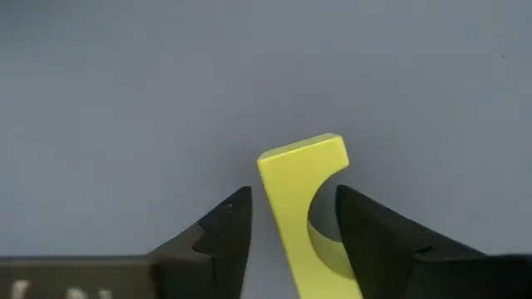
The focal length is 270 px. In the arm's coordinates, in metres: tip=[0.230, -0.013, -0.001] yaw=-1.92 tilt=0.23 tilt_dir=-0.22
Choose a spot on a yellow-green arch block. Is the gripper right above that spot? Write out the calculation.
Yellow-green arch block: pixel (301, 207)
Going straight down, the gripper lands at: (293, 199)
Gap right in the picture: about 0.001 m
Gap up in the picture: about 0.003 m
Picture right, in the arm's axes = (cos(yaw), sin(yaw)) = (cos(-1.92), sin(-1.92)) = (-0.342, -0.940)
Picture up, in the arm's axes = (-sin(yaw), cos(yaw)) = (0.940, -0.342)
Move = gap right * picture right + gap up * picture up = 0.001 * (-0.342, -0.940) + 0.003 * (0.940, -0.342) = (0.002, -0.002) m
Target = tip + move = (0.230, -0.013) + (0.002, -0.002) = (0.232, -0.015) m
Length of the move = sqrt(0.002^2 + (-0.002)^2) = 0.003 m
Lined up (within 0.02 m)? 0.003 < 0.02, so yes
